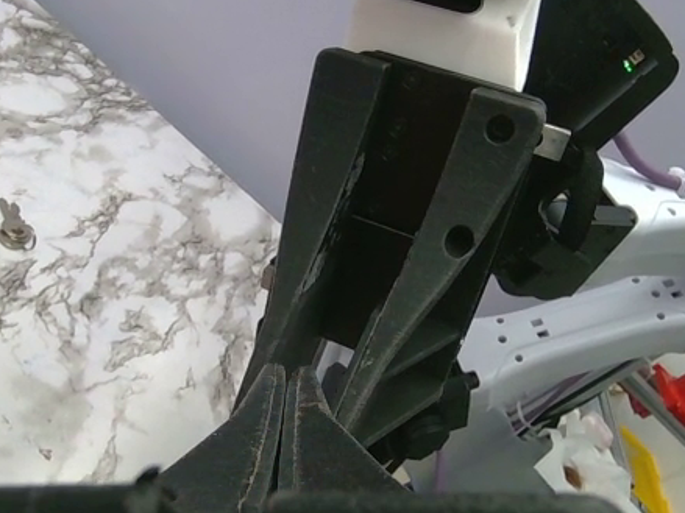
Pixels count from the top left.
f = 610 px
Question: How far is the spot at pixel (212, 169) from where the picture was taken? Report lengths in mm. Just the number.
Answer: 696

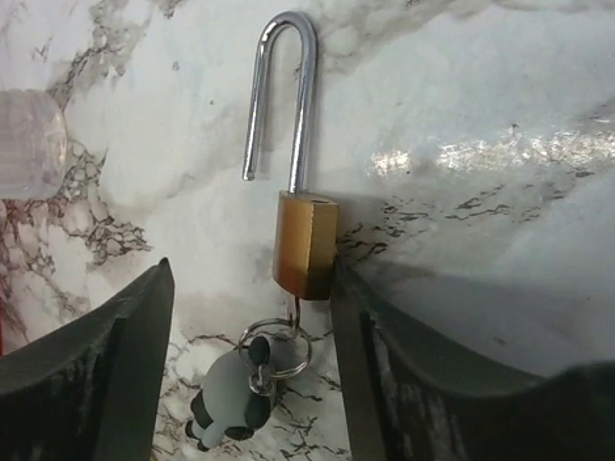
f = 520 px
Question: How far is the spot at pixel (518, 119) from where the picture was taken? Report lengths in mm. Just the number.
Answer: 115

